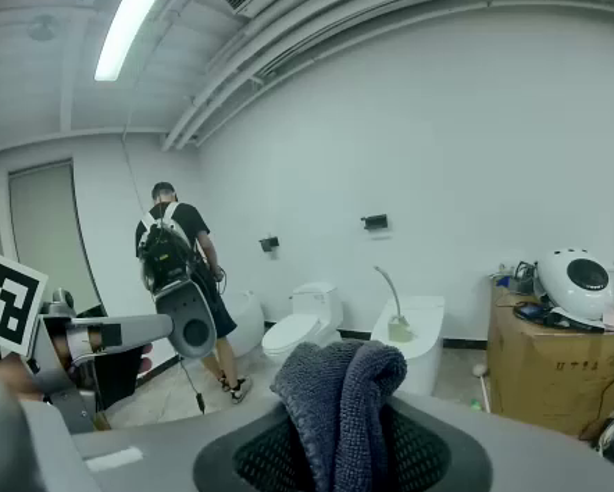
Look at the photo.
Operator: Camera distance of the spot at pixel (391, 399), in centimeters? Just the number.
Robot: 7.3
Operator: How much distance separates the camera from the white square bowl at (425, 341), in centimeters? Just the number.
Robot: 86.9
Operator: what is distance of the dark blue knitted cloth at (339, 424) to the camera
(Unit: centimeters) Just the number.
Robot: 6.3
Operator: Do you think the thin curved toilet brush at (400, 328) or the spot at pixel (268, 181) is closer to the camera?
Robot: thin curved toilet brush at (400, 328)
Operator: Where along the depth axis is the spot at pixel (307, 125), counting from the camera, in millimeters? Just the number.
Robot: 1768
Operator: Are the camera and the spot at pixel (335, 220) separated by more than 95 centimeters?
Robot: Yes
